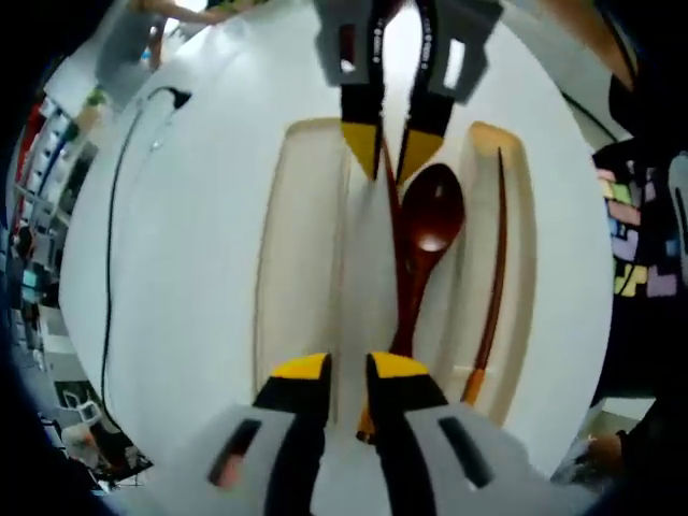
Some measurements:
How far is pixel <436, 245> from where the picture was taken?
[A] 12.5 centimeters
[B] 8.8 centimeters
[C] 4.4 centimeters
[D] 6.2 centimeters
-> A
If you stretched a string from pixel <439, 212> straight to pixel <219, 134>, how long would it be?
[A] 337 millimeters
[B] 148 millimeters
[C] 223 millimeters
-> C
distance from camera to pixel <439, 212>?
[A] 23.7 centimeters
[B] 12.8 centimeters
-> B
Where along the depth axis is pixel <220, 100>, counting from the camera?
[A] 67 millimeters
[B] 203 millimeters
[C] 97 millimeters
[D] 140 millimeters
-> B
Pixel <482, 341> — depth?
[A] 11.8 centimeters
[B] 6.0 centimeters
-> A
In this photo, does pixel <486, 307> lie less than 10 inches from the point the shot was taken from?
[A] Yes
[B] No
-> A
